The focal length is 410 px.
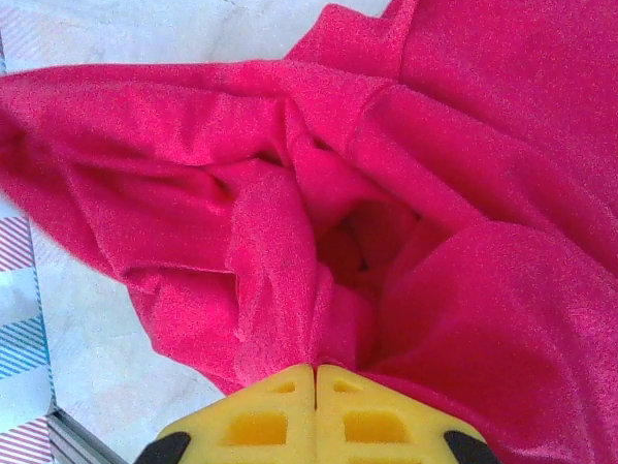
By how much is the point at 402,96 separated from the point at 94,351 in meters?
0.516

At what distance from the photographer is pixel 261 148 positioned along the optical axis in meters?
0.200

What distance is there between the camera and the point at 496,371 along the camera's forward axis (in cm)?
11.5

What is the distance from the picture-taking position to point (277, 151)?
0.637 ft

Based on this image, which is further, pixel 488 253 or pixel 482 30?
pixel 482 30

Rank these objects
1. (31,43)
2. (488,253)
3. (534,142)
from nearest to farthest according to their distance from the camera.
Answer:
(488,253) < (534,142) < (31,43)

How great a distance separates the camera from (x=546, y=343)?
0.115 m

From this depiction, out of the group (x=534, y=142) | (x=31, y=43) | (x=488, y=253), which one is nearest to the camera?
(x=488, y=253)

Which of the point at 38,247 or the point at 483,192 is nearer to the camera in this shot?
the point at 483,192

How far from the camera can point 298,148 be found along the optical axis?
0.174 m

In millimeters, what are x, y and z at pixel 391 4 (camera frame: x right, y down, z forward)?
(38, -106, 188)

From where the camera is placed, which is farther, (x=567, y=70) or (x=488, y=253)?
(x=567, y=70)

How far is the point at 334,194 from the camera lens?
0.172 metres

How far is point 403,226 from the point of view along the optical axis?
0.171m

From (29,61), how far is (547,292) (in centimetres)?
65.3

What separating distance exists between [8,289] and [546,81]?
79.0cm

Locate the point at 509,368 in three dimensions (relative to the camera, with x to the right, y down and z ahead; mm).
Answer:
(57, 39, 115)

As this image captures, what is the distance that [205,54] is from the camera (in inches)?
11.66

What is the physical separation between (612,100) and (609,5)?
33 mm

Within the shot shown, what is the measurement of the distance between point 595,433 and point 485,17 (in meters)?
0.158

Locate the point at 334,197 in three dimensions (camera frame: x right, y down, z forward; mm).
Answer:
(11, -14, 172)

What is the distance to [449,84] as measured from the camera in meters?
0.164

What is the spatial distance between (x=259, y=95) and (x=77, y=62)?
0.351 meters
